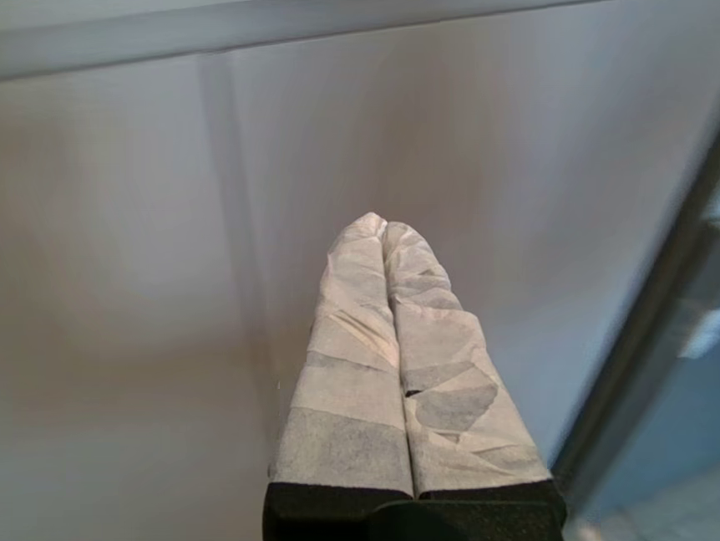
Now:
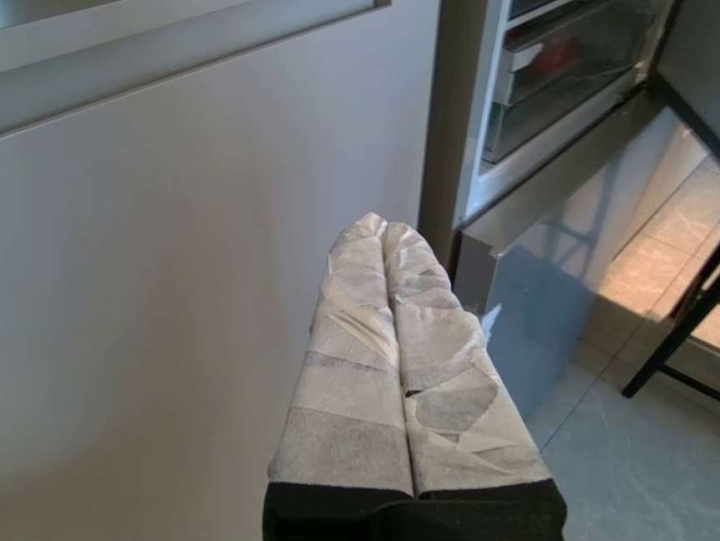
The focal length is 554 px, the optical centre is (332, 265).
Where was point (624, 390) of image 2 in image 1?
out of view
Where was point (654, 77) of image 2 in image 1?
out of view
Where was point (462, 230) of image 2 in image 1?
[712, 222]
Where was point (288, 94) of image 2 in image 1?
[614, 45]
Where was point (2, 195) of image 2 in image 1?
[406, 71]
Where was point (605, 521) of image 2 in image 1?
out of view
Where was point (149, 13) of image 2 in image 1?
out of view
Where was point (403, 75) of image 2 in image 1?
[715, 53]
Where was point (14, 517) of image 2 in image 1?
[303, 328]
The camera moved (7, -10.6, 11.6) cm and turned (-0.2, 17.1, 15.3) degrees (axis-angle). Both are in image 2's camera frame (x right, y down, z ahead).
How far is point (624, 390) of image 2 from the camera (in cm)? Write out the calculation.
Same point in image 1: out of view, so can't triangulate
Estimated depth ~ 144.2 cm
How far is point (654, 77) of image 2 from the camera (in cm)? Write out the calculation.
Same point in image 1: out of view, so can't triangulate
Estimated depth ~ 94.6 cm
